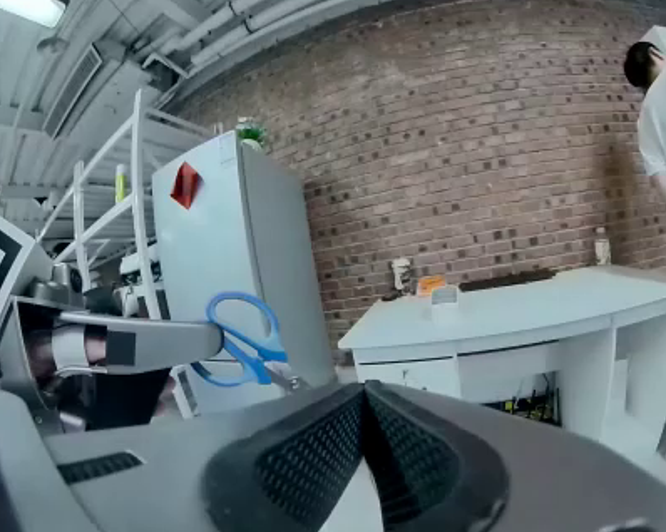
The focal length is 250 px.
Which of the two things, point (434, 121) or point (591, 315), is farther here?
point (434, 121)

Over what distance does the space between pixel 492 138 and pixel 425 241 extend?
0.627 m

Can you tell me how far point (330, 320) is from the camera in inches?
56.33

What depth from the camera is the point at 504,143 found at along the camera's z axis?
0.983 m

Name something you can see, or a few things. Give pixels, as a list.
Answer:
- scissors (240, 338)

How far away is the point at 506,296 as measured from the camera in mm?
820

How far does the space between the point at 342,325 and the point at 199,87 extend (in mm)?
2094

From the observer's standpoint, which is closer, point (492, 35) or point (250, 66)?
point (492, 35)

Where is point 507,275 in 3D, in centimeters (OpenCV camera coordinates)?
(84.1, 5.1, 105.0)

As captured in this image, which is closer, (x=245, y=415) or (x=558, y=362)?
(x=245, y=415)

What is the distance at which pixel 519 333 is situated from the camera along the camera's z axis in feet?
1.792

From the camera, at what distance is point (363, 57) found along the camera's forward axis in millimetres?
1191

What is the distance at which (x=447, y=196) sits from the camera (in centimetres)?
112.4

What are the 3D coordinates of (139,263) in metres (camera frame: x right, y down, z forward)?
(-0.865, -0.005, 1.009)

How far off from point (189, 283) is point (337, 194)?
0.837 m

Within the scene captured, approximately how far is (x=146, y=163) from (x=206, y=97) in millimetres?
950

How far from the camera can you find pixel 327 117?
51.62 inches

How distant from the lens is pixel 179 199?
0.918 meters
